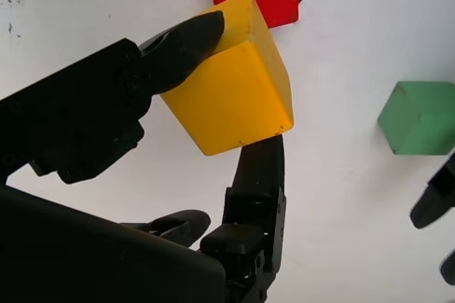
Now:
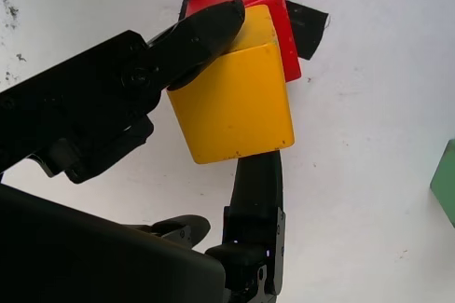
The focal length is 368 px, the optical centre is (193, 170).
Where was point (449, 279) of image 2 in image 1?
[380, 196]
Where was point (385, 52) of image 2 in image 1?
[361, 2]
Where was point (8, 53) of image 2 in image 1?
out of view
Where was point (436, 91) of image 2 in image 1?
[395, 39]
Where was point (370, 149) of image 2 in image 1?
[336, 86]
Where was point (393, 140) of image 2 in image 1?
[356, 79]
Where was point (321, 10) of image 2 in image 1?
out of view
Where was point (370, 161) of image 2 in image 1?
[335, 97]
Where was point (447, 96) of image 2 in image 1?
[402, 44]
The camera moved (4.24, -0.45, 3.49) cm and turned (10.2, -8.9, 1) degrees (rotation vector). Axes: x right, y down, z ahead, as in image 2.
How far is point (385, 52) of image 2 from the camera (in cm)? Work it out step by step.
In image 1: (361, 2)
Lens distortion: small
Corrected for the turn = (361, 2) rotated by (-10.2, 8.9, -1) degrees = (419, 62)
Shift in x = 419 - 385 = 34 px
Pixels from centre = 419 - 193 = 226 px
Depth = (focal length * move right - pixels from centre * move ahead) / shift = (368 * 4.24 - 226 * 3.49) / 34 = (1560.32 - 788.74) / 34 = 771.58 / 34 = 22.7 cm
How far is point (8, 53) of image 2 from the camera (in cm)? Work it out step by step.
In image 1: out of view, so can't triangulate
Estimated depth: about 24.3 cm
